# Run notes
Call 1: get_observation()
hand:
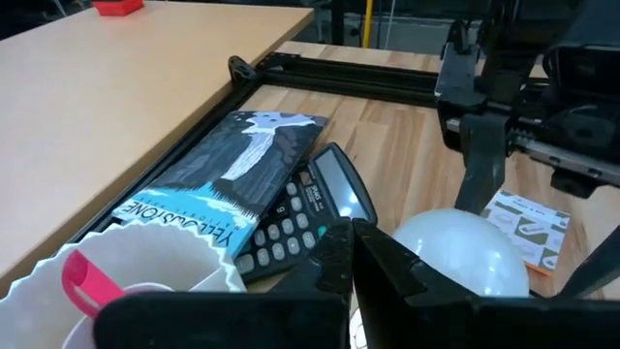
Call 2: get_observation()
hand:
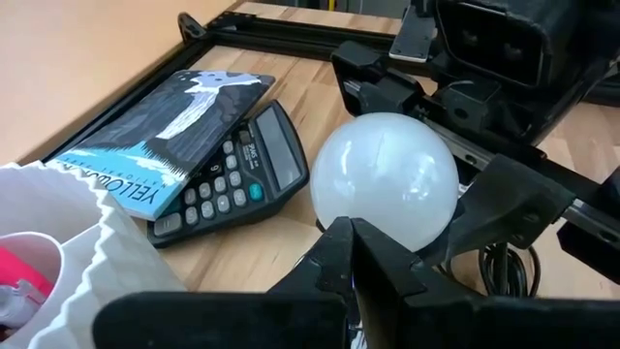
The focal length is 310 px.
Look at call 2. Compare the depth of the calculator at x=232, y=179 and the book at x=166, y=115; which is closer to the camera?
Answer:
The calculator is the nearer one.
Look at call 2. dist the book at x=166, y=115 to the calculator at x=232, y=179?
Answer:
roughly 0.134 meters
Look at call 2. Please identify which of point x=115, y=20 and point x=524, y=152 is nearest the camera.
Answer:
Point x=524, y=152 is closer to the camera.
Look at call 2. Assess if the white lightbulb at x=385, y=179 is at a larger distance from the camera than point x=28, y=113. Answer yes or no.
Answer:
No
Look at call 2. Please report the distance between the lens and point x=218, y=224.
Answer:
The camera is 0.250 meters from point x=218, y=224.
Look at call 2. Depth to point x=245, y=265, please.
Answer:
That's 0.246 meters.
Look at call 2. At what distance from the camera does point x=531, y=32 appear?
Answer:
0.106 meters, roughly.
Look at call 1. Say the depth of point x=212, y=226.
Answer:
It's 0.278 meters away.
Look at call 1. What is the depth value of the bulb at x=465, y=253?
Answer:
Approximately 0.113 meters.
